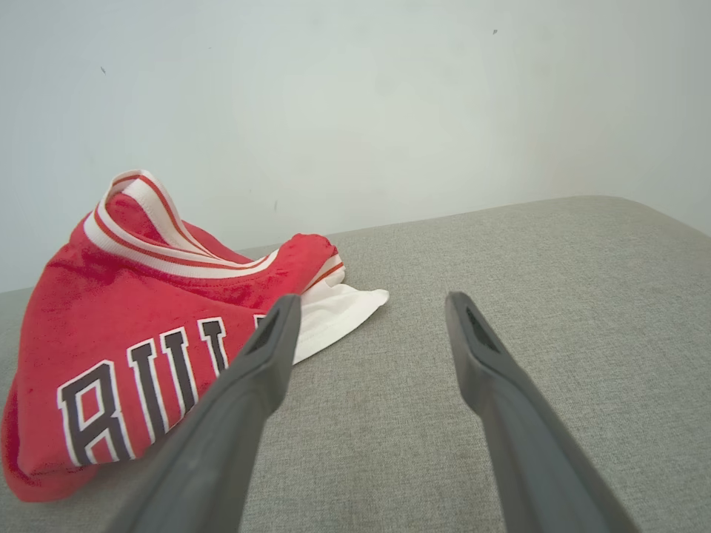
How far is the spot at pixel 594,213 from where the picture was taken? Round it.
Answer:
0.39 m.
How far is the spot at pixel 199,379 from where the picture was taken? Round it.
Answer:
0.19 m.
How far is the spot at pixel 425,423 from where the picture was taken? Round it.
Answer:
0.19 m.
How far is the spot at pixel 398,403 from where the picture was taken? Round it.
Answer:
0.21 m.
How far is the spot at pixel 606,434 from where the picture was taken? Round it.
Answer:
0.17 m.
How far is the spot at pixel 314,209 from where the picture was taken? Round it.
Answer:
0.64 m.
